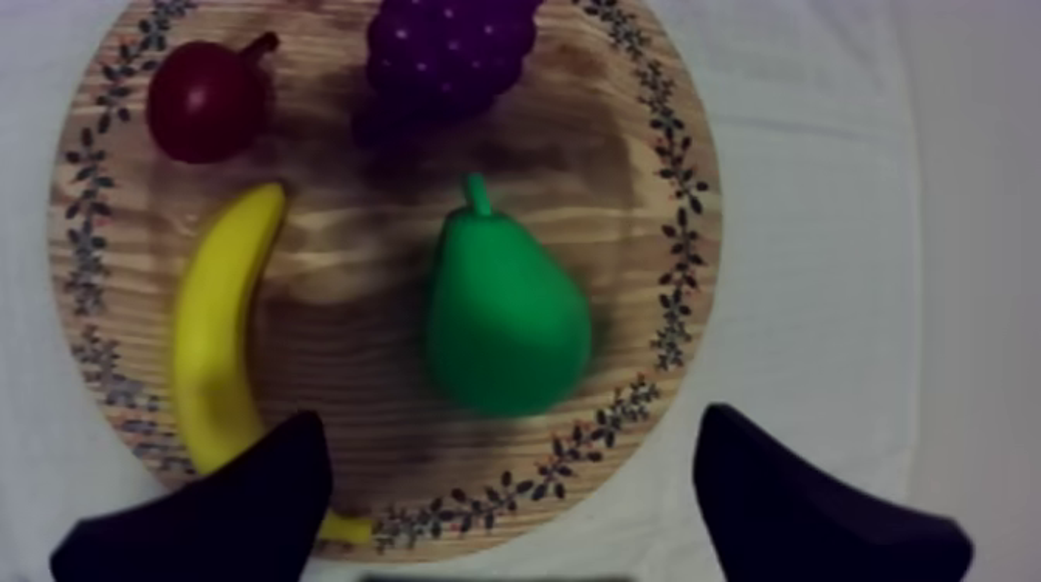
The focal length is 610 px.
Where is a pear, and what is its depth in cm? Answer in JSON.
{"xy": [511, 322], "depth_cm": 20.3}
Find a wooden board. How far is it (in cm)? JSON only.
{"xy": [590, 150], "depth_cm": 26.3}
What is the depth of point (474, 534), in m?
0.246
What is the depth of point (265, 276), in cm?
22.3
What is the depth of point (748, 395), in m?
0.308
